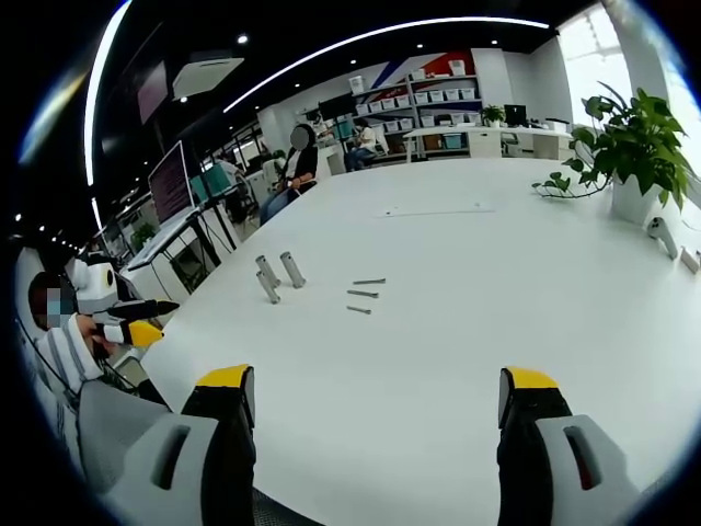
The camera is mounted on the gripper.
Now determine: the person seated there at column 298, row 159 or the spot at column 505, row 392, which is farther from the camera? The more distant is the person seated there at column 298, row 159.
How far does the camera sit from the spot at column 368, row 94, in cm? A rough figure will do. It's roughly 433 centimeters from the lens.
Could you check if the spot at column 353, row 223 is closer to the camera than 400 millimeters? no
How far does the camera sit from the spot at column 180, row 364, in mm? Roughly 298 millimeters from the viewpoint.
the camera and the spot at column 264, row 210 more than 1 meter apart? yes
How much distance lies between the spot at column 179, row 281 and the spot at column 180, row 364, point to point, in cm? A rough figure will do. approx 173 centimeters
